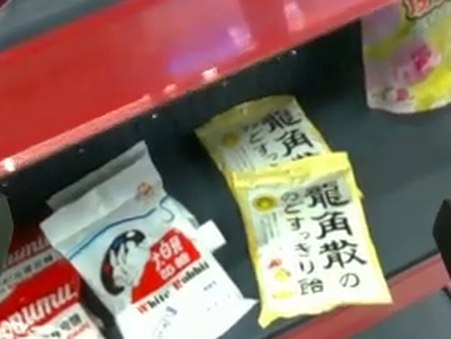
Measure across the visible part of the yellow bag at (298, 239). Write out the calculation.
True span ≈ 12.2 cm
Endpoints: (250, 250), (365, 226)
Apparent span = √((365 - 250)² + (250 - 226)²) = 117 px
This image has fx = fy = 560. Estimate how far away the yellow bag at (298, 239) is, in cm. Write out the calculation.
Distance from the camera = focal length × true span / apparent span = 560 × 12.2 / 117 = 58.4 cm
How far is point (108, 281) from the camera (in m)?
0.57
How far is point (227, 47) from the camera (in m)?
0.22
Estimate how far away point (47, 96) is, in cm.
20.6
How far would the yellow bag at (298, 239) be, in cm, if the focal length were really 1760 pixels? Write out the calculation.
Distance from the camera = focal length × true span / apparent span = 1760 × 12.2 / 117 = 183.5 cm
